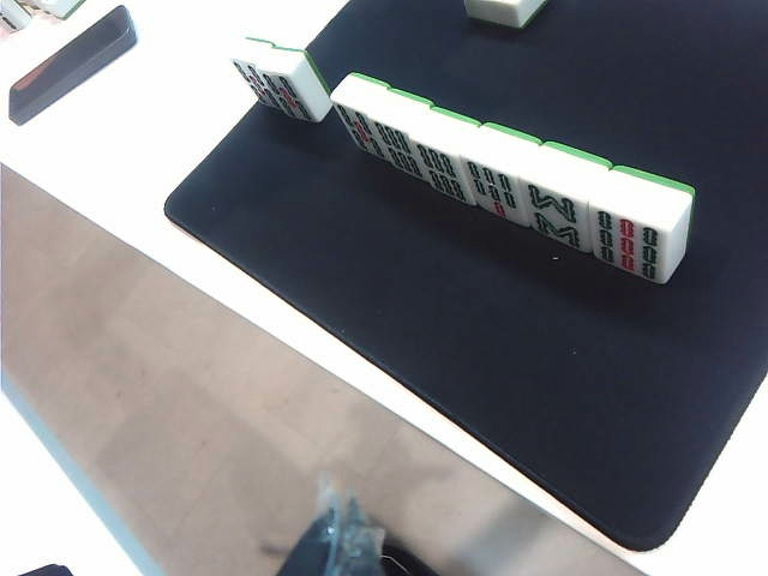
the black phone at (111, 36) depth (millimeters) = 546
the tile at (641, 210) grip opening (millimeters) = 39
